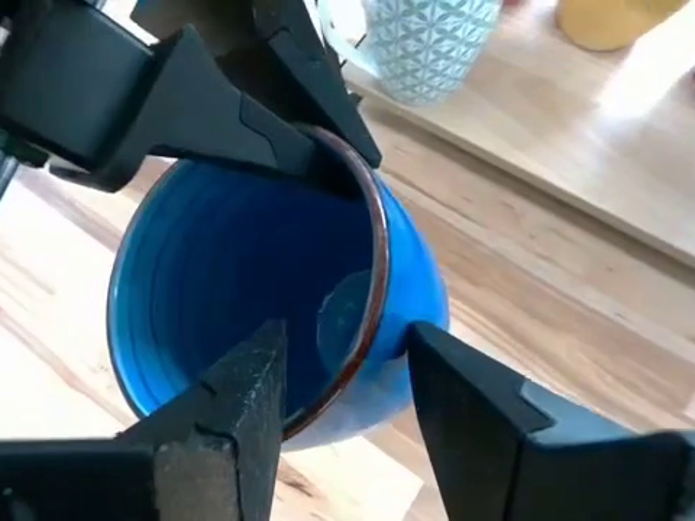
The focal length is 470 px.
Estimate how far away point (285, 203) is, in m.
0.159
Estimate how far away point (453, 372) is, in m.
0.080
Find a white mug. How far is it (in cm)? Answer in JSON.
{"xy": [426, 34], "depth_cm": 25.8}
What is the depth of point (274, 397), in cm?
8.0
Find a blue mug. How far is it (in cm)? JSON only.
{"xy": [252, 251], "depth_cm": 16.7}
